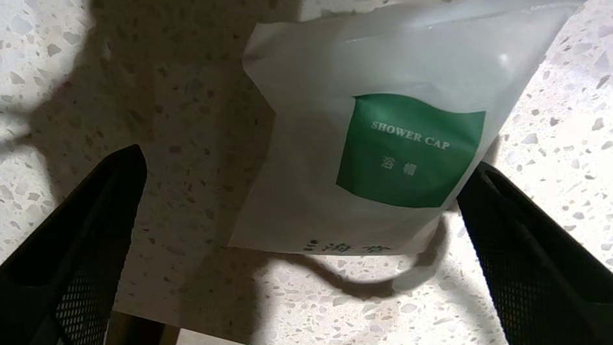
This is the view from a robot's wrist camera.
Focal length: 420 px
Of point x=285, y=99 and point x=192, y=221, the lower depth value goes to point x=285, y=99.
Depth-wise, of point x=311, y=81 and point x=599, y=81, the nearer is point x=311, y=81.
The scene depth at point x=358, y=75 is 9 cm.
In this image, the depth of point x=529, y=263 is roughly 9 cm.
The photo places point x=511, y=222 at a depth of 10 cm.
